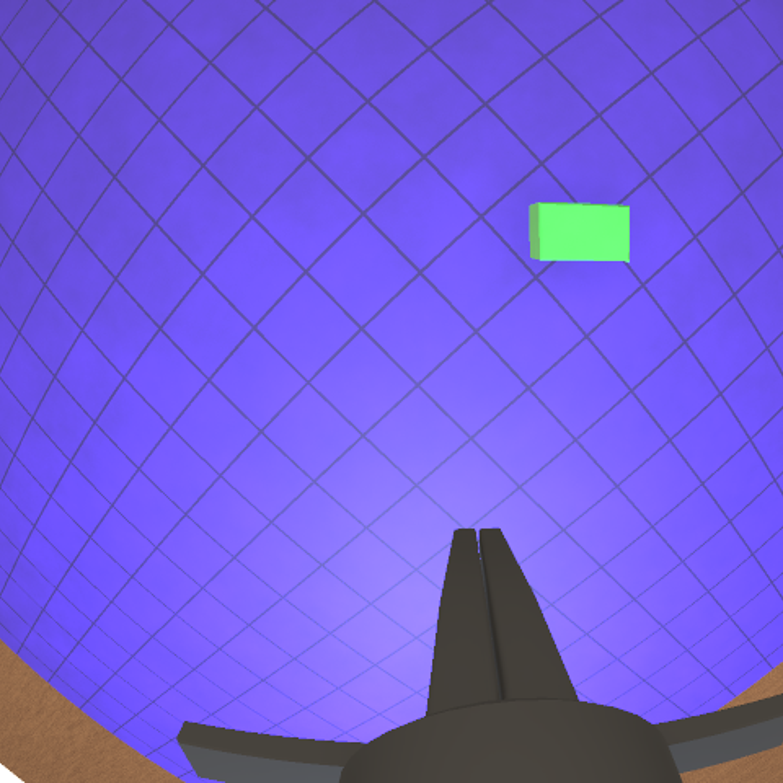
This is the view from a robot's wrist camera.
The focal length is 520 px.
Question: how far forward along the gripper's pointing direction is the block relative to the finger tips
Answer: About 168 mm.

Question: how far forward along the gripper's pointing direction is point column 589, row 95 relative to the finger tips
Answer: About 204 mm.

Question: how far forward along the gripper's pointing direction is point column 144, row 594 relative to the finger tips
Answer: About 205 mm.

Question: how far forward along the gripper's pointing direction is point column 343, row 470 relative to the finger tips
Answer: About 205 mm.

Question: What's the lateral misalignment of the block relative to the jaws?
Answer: 72 mm right.

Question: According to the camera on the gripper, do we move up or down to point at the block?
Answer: Up.

